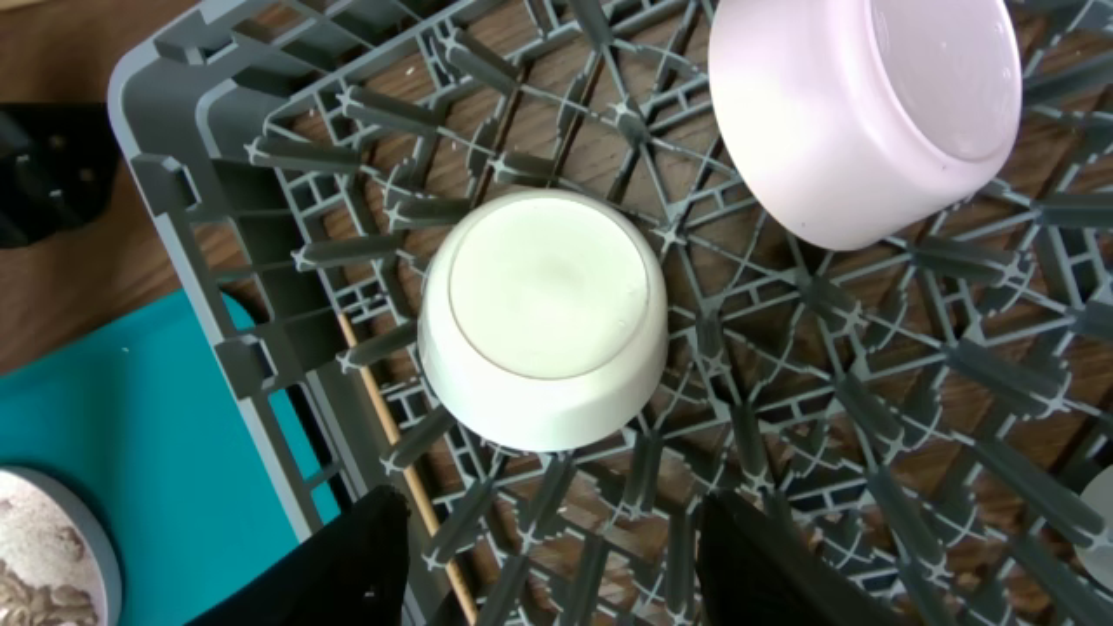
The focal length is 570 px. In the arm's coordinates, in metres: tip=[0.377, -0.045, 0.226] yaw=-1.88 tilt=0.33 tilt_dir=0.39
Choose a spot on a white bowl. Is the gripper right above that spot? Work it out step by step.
White bowl: at (543, 338)
Where the gripper would land: (624, 342)
Error right in the picture ≈ -0.031 m
Error up in the picture ≈ 0.002 m
Picture right, in the arm's axes = (cos(yaw), sin(yaw)) = (cos(-1.88), sin(-1.88)) = (-0.304, -0.953)
Picture up, in the arm's axes = (-sin(yaw), cos(yaw)) = (0.953, -0.304)
Move = error right × picture right + error up × picture up = -0.031 × (-0.304, -0.953) + 0.002 × (0.953, -0.304) = (0.011, 0.029) m
New position = tip + move = (0.377, -0.045) + (0.011, 0.029) = (0.388, -0.016) m
Length of the move = √(0.011² + 0.029²) = 0.031 m
Lined up (within 0.02 m)? 0.031 ≥ 0.02, so no
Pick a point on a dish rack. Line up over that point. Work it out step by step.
Dish rack: at (922, 345)
Where the gripper would land: (624, 342)
Error right in the picture ≈ 0.139 m
Error up in the picture ≈ -0.014 m
Picture right, in the arm's axes = (cos(yaw), sin(yaw)) = (cos(-1.88), sin(-1.88)) = (-0.304, -0.953)
Picture up, in the arm's axes = (-sin(yaw), cos(yaw)) = (0.953, -0.304)
Move = error right × picture right + error up × picture up = 0.139 × (-0.304, -0.953) + (-0.014) × (0.953, -0.304) = (-0.056, -0.128) m
New position = tip + move = (0.377, -0.045) + (-0.056, -0.128) = (0.321, -0.173) m
Length of the move = √((-0.056)² + (-0.128)²) = 0.140 m
Lined up before the move (within 0.02 m)? 0.140 ≥ 0.02, so no
